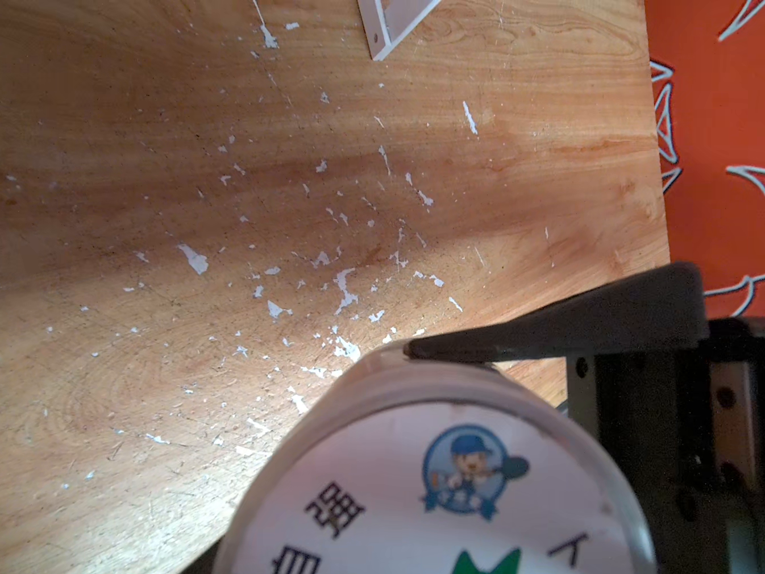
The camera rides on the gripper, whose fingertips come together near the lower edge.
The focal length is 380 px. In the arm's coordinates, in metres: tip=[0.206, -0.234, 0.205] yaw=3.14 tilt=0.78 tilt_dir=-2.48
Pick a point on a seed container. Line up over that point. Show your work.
Seed container: pixel (436, 532)
Going straight down, the gripper lands at: (247, 410)
Gap right in the image: about -0.017 m (measured parallel to the ground, though from here the point appears right of the landing spot)
Gap up in the image: about 0.019 m (measured parallel to the ground, though from here the point appears below the landing spot)
Image right, in the arm's axes = (cos(yaw), sin(yaw)) = (cos(3.14), sin(3.14)) = (-1.000, 0.002)
Image up, in the arm's axes = (-sin(yaw), cos(yaw)) = (-0.002, -1.000)
Move = gap right * image right + gap up * image up = -0.017 * (-1.000, 0.002) + 0.019 * (-0.002, -1.000) = (0.017, -0.019) m
Goal = tip + move = (0.206, -0.234) + (0.017, -0.019) = (0.223, -0.253) m
Length of the move = sqrt(0.017^2 + (-0.019)^2) = 0.025 m
Lined up before moving (within 0.02 m)? 0.025 >= 0.02, so no
